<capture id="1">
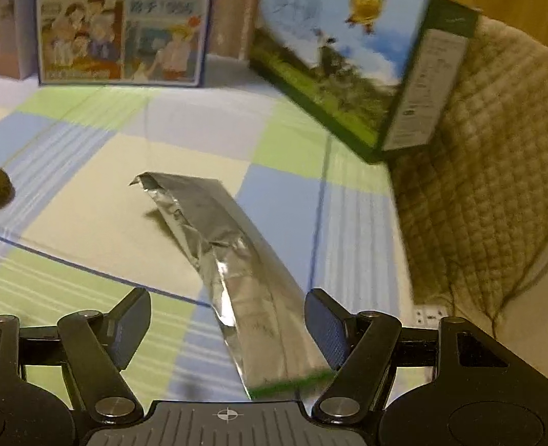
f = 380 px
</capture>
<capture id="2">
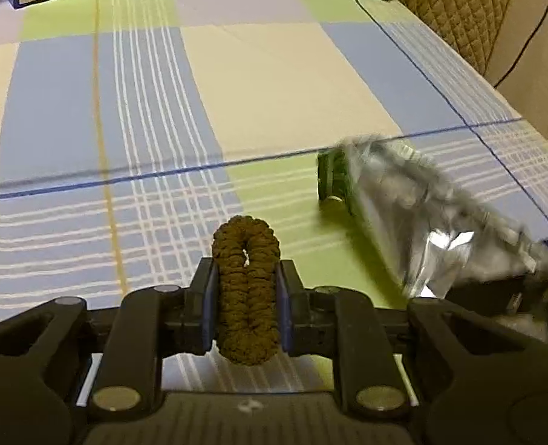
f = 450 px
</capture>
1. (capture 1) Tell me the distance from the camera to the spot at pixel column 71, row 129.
I'd say 360 millimeters.
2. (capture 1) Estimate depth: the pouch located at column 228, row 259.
About 213 millimeters.
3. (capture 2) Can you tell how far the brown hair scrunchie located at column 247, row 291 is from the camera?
147 millimeters from the camera.
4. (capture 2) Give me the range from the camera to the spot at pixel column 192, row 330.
98 millimeters, roughly.
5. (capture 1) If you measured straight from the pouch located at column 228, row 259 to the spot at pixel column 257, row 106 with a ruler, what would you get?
It's about 312 millimeters.
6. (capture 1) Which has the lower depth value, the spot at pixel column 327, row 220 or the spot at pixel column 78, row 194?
It looks like the spot at pixel column 78, row 194 is nearer.
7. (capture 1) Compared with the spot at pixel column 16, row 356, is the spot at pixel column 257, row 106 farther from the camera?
yes
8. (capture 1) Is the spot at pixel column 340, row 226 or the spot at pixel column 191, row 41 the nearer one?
I'd say the spot at pixel column 340, row 226.
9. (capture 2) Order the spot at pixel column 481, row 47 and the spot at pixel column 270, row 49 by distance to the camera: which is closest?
It's the spot at pixel column 270, row 49.
